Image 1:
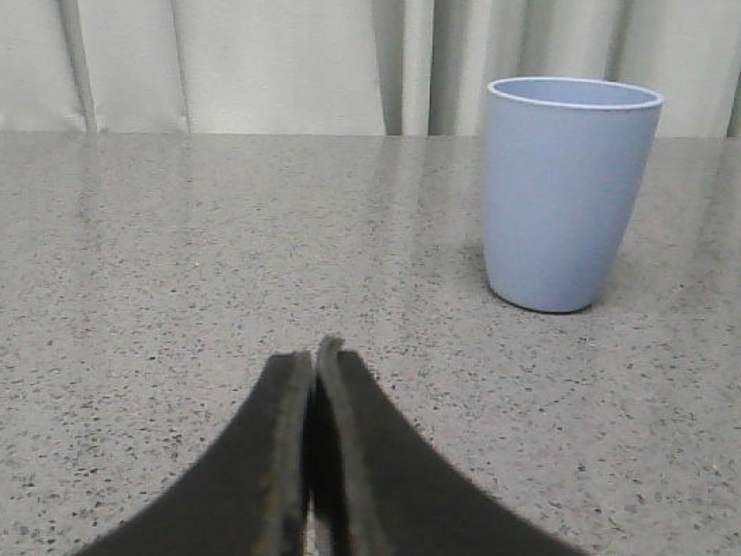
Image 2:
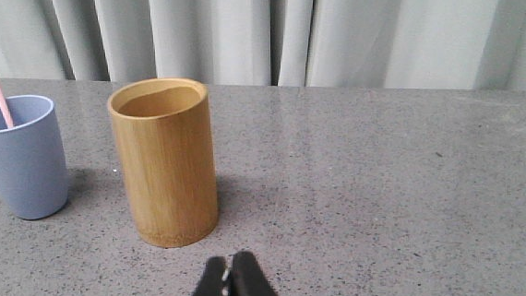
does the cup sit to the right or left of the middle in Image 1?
right
